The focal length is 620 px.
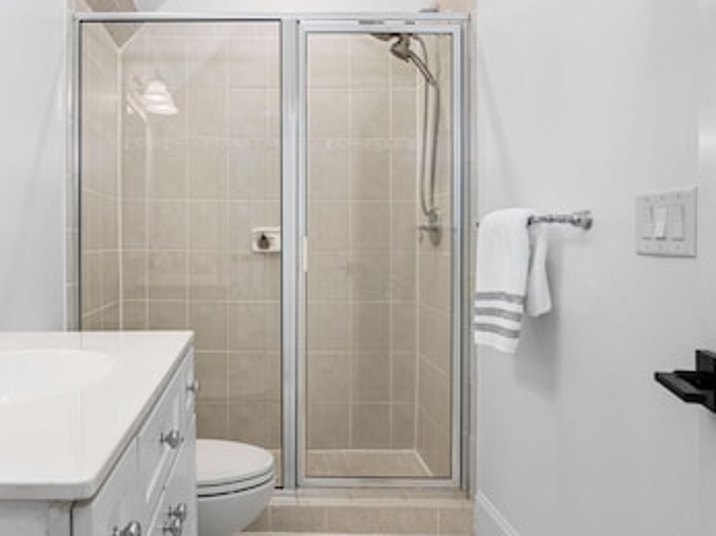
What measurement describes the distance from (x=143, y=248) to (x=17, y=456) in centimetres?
188

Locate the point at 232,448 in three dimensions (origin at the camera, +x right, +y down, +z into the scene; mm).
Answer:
(-403, 568, 1936)

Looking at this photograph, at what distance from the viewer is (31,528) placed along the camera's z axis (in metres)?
0.52

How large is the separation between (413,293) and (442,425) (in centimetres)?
51

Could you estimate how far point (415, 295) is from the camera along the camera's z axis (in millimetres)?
2497

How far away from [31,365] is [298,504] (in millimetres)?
1311

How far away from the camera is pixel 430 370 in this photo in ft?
8.12

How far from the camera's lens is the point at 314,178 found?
7.73ft

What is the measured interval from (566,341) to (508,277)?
206 mm

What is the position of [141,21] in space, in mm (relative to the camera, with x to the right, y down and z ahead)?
(-813, -923, 2213)

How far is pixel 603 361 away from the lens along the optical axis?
143 cm

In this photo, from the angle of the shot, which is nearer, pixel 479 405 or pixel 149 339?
pixel 149 339

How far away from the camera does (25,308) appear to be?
1673 mm

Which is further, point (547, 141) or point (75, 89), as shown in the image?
point (75, 89)

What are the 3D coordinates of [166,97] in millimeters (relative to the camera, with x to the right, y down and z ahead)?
(-757, -668, 2342)

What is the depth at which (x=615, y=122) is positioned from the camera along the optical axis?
1.35 metres

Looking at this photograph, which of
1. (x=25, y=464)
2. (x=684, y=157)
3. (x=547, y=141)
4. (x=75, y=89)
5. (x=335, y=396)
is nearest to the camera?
(x=25, y=464)

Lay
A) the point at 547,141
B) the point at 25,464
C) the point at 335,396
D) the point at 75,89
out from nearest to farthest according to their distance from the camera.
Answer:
the point at 25,464
the point at 547,141
the point at 75,89
the point at 335,396

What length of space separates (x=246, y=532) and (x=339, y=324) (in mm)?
819

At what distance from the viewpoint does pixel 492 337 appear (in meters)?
1.71

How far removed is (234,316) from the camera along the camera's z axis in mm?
2391

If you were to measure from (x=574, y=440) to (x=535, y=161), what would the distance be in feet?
2.39

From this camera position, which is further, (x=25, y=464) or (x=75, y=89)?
(x=75, y=89)
